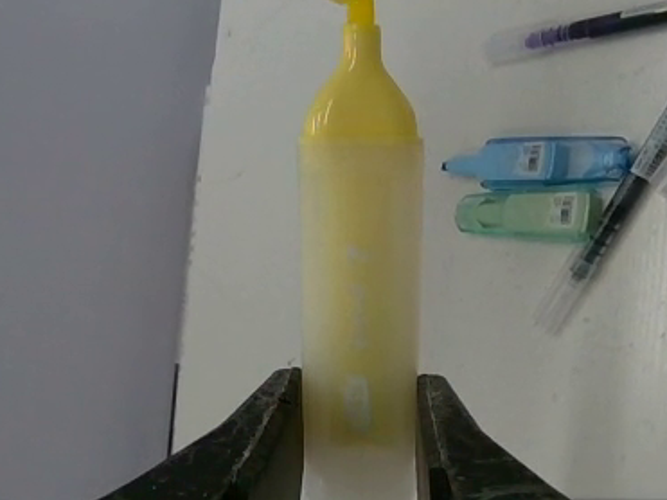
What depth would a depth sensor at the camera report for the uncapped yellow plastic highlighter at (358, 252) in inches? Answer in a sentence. I'd say 5.2 inches.
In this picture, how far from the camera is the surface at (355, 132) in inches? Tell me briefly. Estimated at 5.1 inches.
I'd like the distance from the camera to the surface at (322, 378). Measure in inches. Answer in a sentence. The camera is 5.4 inches from the surface at (322, 378).
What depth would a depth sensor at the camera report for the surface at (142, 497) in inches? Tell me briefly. Roughly 3.2 inches.
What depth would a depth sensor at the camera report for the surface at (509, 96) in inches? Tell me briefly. 14.9 inches.
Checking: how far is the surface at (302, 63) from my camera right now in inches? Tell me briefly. Around 21.4 inches.
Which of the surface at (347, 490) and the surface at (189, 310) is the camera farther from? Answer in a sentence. That's the surface at (189, 310).
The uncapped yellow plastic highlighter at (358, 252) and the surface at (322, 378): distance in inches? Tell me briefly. approx 1.0 inches
